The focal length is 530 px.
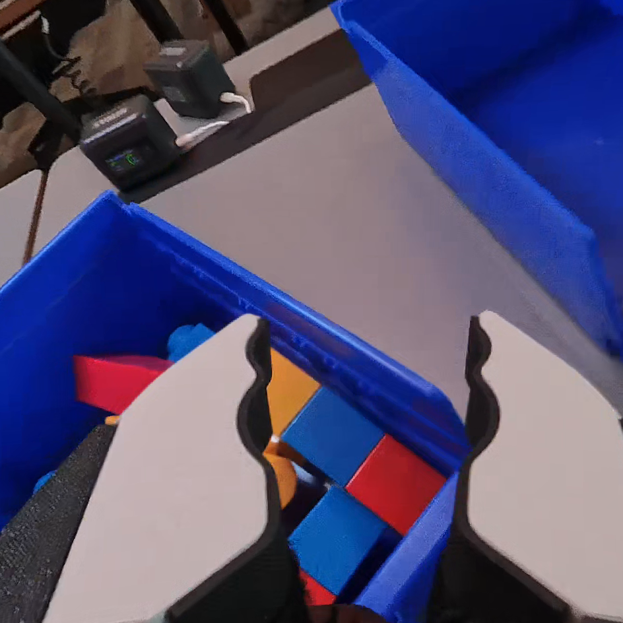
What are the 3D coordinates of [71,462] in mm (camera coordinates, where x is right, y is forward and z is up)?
(-38, 87, -25)

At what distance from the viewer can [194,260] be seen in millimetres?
306

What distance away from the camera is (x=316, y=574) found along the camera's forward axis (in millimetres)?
215

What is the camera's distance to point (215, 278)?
0.303 m

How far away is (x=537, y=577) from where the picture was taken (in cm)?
6.1

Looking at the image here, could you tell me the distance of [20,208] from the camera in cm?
66.5

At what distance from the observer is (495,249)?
327mm

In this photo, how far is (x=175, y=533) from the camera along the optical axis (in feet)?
0.238

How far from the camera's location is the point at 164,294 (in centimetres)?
40.1

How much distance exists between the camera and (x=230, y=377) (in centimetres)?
10.5
